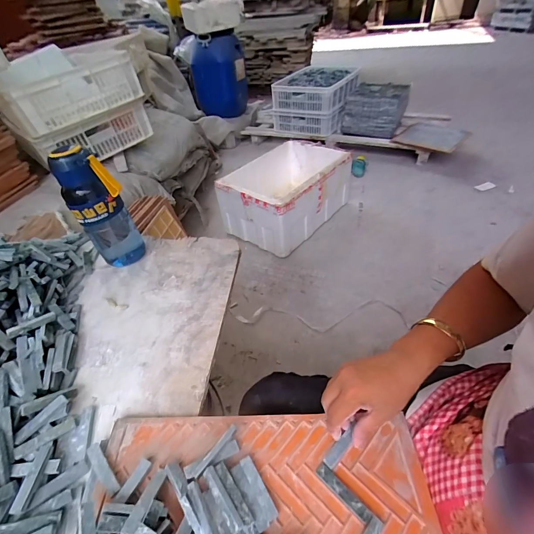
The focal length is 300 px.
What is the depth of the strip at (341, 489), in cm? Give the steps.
Edge pixels: (318, 466), (370, 521)
Real size ≈ 7.8 cm
Size in the image = √((370 - 318)² + (521 - 466)²) = 76 px
Depth = focal length × real size / size in the image = 300 × 7.8 / 76 = 30.8 cm
